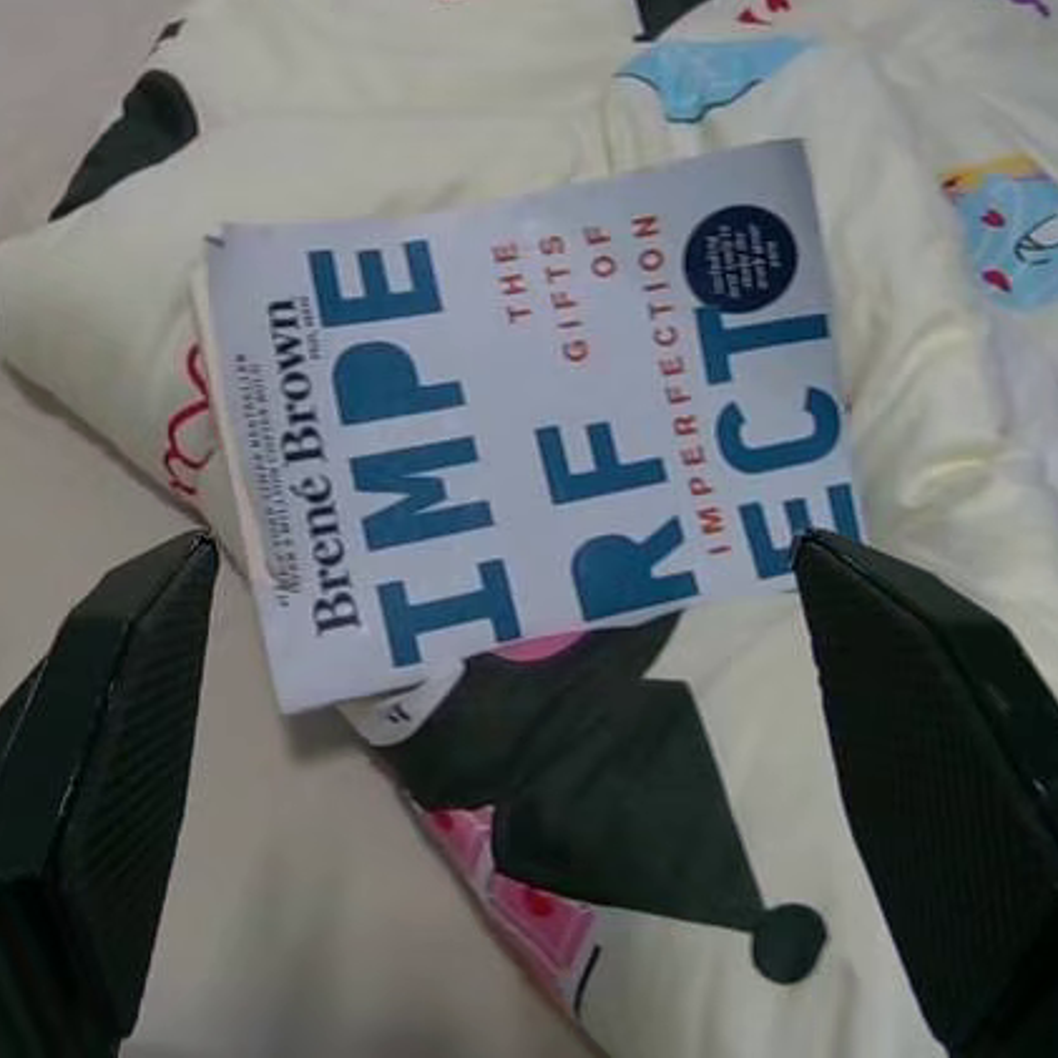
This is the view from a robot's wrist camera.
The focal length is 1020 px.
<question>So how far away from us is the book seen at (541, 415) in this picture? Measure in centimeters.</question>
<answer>32.1 centimeters</answer>
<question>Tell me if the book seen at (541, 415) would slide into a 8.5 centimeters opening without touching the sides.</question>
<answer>no</answer>
